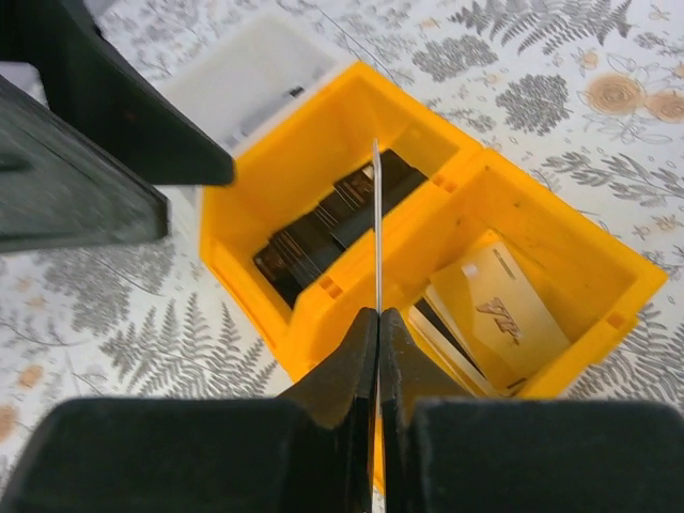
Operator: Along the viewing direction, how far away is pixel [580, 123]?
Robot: 13.4 in
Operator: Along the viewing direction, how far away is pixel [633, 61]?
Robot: 13.8 in
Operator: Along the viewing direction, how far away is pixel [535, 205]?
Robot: 9.6 in
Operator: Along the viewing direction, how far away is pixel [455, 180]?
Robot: 10.3 in
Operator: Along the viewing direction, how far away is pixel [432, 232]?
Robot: 10.6 in
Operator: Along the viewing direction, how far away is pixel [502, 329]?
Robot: 10.9 in
